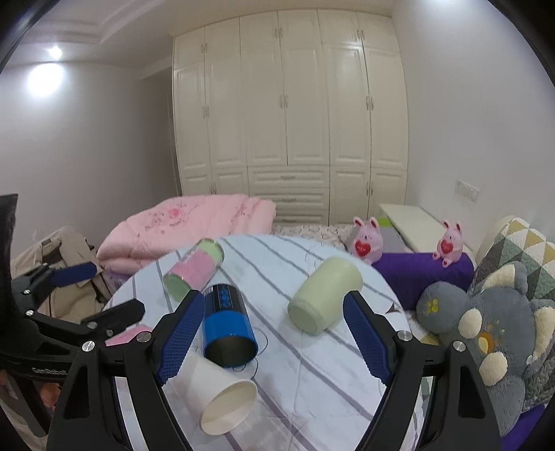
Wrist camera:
So how far away from us is pixel 148,166 in this picture? A rough figure will do.
2.8 m

Distance, pixel 178,228 to pixel 339,345? A rough figure will do.
1.0 m

Which has more distance from the camera: pixel 188,192 or pixel 178,228?
pixel 188,192

Distance from pixel 188,192 to pixel 290,242? A rough figure will do.
2.1 m

What's the 3D distance pixel 148,166 to pixel 235,209? A rough figure will do.
2.4 m

Estimate the camera's range to pixel 227,173. A rough figure will do.
2.1 m

How much larger is the depth of pixel 235,209 than that of pixel 290,242? A rough figure will do.
0.9 m

